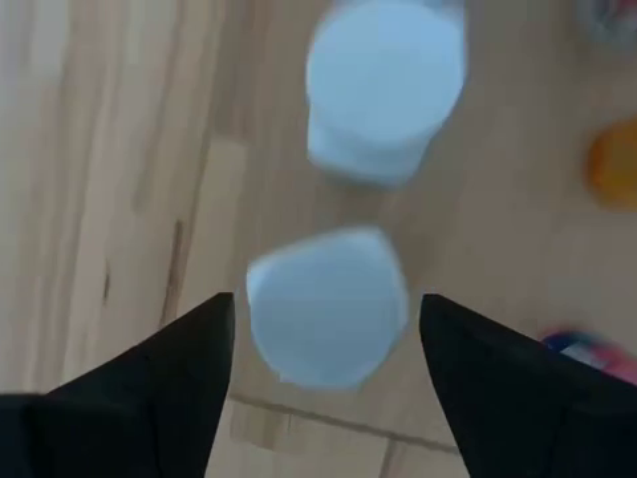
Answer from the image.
Which sits in front relative to the camera, the surface at (122, 279) or the surface at (592, 234)?

the surface at (592, 234)

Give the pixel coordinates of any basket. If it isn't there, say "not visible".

not visible

What's the camera's distance to the surface at (617, 29)? I need it in millimeters. No need to be exact.

169 millimetres

Please report the distance between the lens and the white cap at (327, 304). I need it in millimeters. No need to be exact. If it isn't there, say "not visible".

112 millimetres

